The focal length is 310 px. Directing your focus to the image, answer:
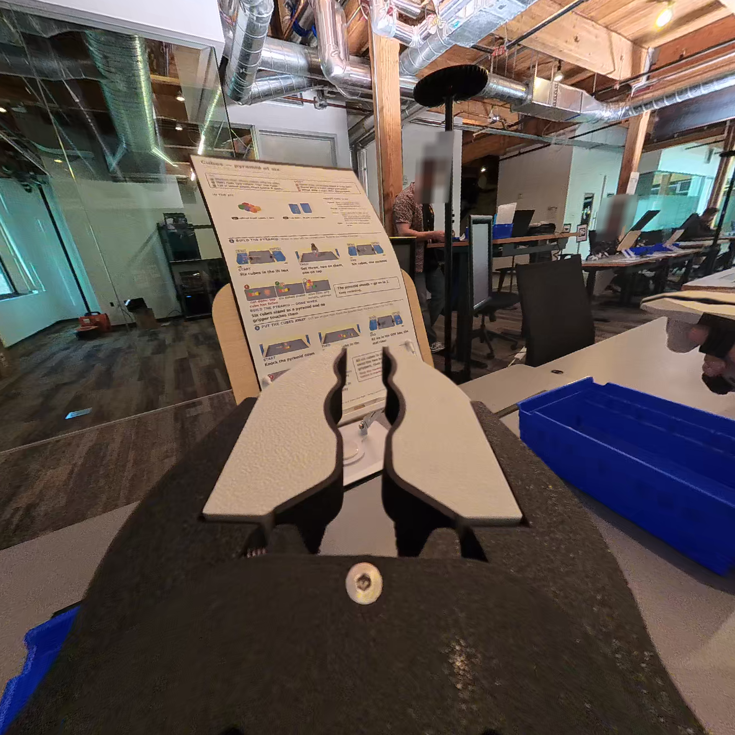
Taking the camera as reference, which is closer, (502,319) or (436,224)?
(436,224)

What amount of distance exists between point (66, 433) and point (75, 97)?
3.571 metres

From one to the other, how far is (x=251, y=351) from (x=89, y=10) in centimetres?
270.2

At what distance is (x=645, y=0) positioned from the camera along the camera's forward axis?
3509 mm

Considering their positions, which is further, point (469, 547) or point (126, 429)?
point (126, 429)

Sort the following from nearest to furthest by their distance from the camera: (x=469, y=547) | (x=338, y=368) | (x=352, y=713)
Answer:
(x=352, y=713) < (x=469, y=547) < (x=338, y=368)

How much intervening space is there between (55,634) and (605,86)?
7321mm

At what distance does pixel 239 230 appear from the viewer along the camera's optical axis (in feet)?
1.443

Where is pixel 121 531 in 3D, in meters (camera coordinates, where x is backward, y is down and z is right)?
(-0.059, 0.032, -0.047)

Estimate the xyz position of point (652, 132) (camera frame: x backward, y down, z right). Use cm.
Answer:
(-487.1, -371.6, 450.8)

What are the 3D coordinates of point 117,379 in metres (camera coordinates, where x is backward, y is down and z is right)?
(-3.301, 0.125, -2.674)

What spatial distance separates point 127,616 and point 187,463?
1.20 inches

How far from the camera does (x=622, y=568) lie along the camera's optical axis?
1.188 feet

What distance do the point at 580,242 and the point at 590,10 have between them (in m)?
2.557

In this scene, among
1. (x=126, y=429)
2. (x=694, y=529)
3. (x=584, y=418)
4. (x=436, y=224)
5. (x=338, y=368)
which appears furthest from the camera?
(x=436, y=224)

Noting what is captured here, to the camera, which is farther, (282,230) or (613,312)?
(613,312)

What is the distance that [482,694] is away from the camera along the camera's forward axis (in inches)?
1.54

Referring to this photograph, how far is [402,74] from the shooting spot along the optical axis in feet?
9.684

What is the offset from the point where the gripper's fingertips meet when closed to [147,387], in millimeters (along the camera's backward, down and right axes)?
(-2835, 198, -2127)

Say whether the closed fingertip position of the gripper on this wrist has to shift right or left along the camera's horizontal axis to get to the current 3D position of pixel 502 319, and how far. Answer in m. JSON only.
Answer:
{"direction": "right", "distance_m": 1.887}

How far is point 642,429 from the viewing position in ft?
1.792

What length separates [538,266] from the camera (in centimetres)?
128.8

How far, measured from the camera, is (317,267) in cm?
47.9

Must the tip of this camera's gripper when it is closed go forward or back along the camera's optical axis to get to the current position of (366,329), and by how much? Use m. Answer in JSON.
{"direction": "forward", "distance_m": 0.363}

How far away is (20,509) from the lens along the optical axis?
1.543m

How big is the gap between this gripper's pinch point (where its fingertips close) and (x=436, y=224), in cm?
322.0

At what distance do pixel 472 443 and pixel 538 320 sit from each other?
140.3cm
